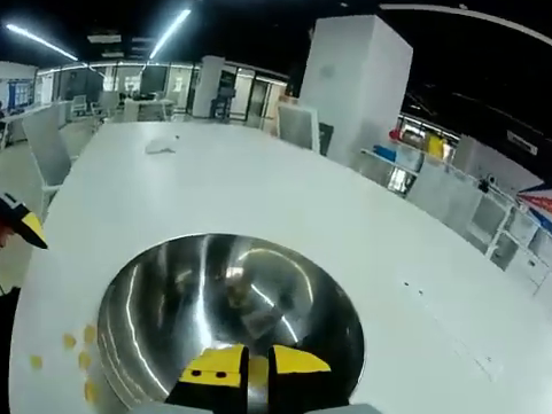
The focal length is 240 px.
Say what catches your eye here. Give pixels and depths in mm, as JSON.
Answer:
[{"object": "white round table", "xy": [259, 184], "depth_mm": 671}, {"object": "stainless steel bowl", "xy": [225, 305], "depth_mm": 197}]

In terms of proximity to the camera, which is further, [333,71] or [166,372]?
[333,71]

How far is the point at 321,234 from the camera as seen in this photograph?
0.48m

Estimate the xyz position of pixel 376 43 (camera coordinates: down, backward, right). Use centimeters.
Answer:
(-205.7, -230.3, 126.8)

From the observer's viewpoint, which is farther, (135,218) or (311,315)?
(135,218)

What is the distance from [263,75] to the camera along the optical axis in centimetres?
625.2

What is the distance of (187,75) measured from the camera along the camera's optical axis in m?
5.83

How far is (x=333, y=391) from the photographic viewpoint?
0.06 m

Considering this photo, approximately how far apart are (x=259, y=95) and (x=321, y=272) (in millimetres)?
7119

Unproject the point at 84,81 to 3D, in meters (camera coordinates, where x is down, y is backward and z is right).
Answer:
(-3.516, -4.240, -4.891)

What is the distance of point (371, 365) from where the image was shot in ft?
0.71

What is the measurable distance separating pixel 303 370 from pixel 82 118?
7273mm

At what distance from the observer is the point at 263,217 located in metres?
0.49

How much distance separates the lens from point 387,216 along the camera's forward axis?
0.68 meters

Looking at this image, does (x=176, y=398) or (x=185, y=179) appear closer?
(x=176, y=398)

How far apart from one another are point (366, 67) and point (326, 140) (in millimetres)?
1093

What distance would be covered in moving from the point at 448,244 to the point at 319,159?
2.475 feet

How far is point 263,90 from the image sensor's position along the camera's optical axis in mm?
6466
